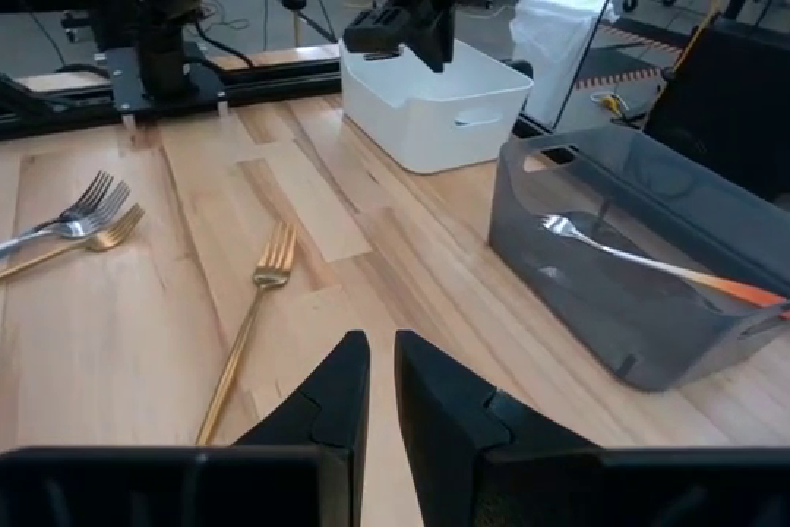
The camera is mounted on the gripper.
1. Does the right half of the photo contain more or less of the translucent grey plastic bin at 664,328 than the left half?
more
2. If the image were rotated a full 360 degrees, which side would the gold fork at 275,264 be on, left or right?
left
